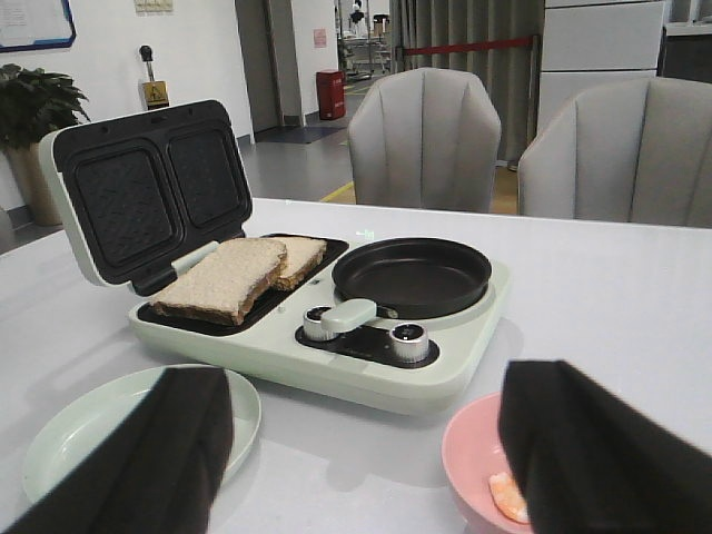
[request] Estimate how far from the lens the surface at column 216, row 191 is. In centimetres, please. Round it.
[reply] About 71 cm.
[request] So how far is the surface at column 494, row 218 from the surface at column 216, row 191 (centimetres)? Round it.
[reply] About 46 cm.
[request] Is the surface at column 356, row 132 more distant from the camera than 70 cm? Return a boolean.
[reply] True
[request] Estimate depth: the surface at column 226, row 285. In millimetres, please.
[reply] About 557 mm.
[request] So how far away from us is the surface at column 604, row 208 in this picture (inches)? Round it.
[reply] About 50 in.
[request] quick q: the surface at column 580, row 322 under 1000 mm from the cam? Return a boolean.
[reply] True
